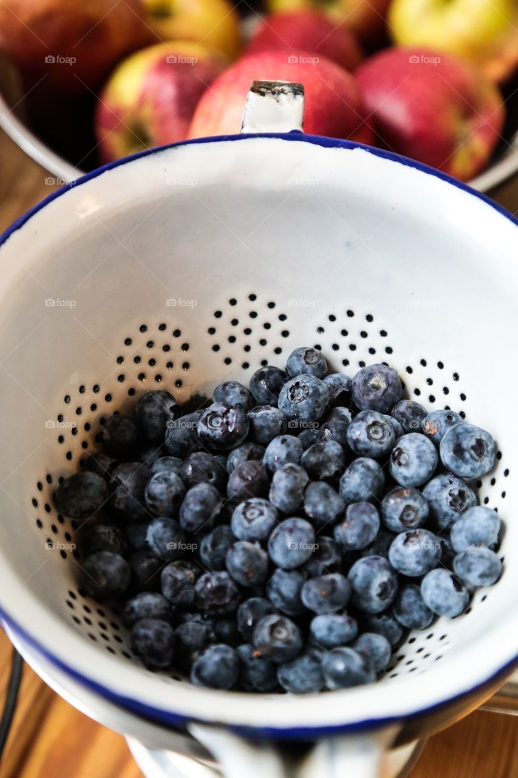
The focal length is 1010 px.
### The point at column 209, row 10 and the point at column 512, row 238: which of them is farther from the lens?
point at column 209, row 10

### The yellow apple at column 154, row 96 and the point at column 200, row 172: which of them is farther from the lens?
yellow apple at column 154, row 96

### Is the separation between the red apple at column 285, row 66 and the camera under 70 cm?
yep

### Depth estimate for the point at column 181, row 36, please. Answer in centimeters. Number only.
47.1

